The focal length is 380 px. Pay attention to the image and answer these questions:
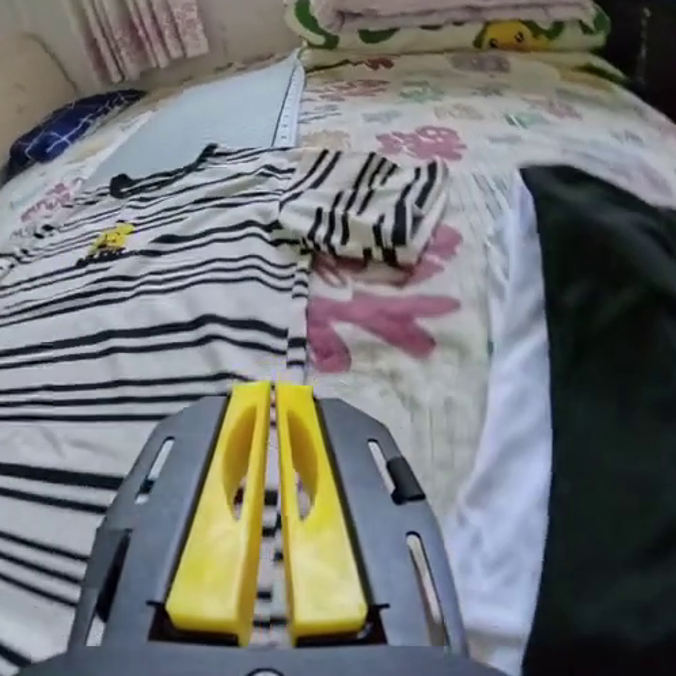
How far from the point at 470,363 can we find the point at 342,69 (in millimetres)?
1202

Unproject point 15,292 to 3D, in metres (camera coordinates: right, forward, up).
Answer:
(-0.548, 0.510, 0.100)

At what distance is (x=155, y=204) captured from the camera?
1.917ft

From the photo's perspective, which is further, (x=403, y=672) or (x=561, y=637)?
(x=561, y=637)

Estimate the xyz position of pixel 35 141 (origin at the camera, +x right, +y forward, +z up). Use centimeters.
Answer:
(-126.1, 123.4, 92.9)

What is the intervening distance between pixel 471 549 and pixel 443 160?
557 mm

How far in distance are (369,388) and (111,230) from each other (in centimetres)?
51.0

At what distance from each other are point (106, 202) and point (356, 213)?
512mm

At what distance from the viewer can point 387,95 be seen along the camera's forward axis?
33.31 inches

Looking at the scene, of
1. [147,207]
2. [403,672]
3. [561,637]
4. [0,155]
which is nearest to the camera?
[403,672]

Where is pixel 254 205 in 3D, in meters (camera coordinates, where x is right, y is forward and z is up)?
(-0.111, 0.514, 0.187)

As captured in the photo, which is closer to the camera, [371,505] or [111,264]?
[371,505]

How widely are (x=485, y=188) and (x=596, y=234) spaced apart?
274 millimetres

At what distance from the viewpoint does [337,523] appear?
2.79 inches

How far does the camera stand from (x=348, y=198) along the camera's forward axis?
509mm

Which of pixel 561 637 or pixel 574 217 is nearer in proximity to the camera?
pixel 561 637

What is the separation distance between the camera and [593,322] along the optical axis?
257mm

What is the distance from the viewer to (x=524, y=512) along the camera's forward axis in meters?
0.21

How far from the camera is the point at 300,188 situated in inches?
21.69

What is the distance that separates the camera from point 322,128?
2.414 feet

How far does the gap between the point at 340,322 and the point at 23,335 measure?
1.453 ft

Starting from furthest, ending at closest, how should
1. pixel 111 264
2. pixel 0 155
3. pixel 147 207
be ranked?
1. pixel 0 155
2. pixel 147 207
3. pixel 111 264

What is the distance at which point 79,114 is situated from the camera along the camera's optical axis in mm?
1403
